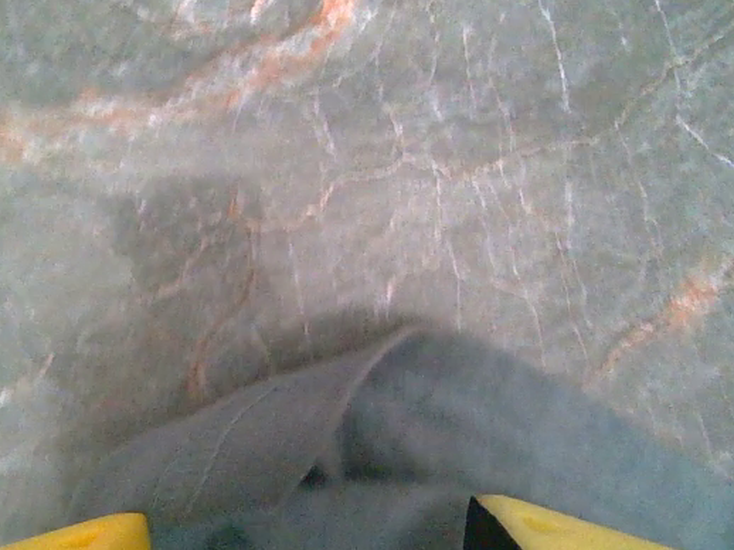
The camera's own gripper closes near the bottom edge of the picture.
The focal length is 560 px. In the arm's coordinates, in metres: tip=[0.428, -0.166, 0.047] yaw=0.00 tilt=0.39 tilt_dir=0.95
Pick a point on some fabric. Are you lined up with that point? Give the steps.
Fabric: pixel (303, 502)
Where the gripper would land: (288, 487)
Error right in the picture: about 0.003 m
Error up in the picture: about -0.004 m
Picture right, in the arm's axes = (cos(yaw), sin(yaw)) = (cos(0.00), sin(0.00)) = (1.000, 0.000)
Picture up, in the arm's axes = (-sin(yaw), cos(yaw)) = (0.000, 1.000)
Move = error right * picture right + error up * picture up = 0.003 * (1.000, 0.000) + (-0.004) * (0.000, 1.000) = (0.003, -0.004) m
New position = tip + move = (0.428, -0.166) + (0.003, -0.004) = (0.431, -0.170) m
Distance to move = sqrt(0.003^2 + (-0.004)^2) = 0.005 m
Lined up (within 0.02 m)? 0.005 < 0.02, so yes
